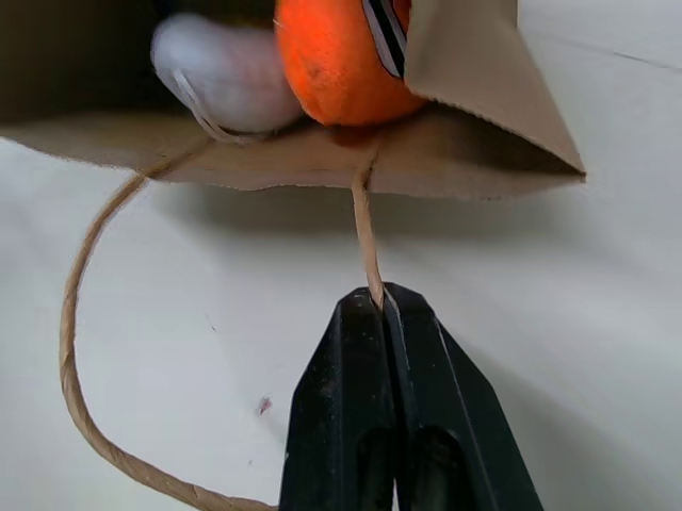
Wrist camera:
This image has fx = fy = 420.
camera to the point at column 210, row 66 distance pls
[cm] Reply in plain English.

The point at column 210, row 66 appears at a camera distance of 15.7 cm.

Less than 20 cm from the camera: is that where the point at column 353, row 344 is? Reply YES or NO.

YES

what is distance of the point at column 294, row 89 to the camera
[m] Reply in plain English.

The point at column 294, row 89 is at a depth of 0.156 m.

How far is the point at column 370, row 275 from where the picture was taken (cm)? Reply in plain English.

The point at column 370, row 275 appears at a camera distance of 9.7 cm.

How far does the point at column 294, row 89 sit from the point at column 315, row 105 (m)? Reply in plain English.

The vector from the point at column 315, row 105 to the point at column 294, row 89 has a length of 0.012 m.

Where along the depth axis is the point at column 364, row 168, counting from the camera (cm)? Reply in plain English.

Relative to the camera, the point at column 364, row 168 sits at a depth of 12.6 cm.

